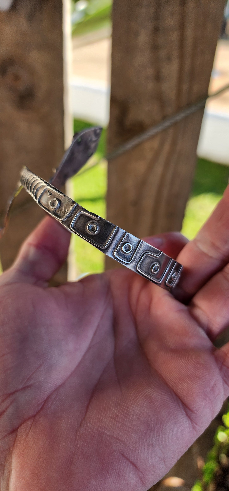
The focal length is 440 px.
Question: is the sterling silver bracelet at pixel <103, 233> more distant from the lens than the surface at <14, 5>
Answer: no

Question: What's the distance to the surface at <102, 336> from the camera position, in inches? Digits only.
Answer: 6.4

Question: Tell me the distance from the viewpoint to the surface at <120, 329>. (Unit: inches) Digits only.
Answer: 6.5

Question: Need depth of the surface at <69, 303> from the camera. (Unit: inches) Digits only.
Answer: 6.5

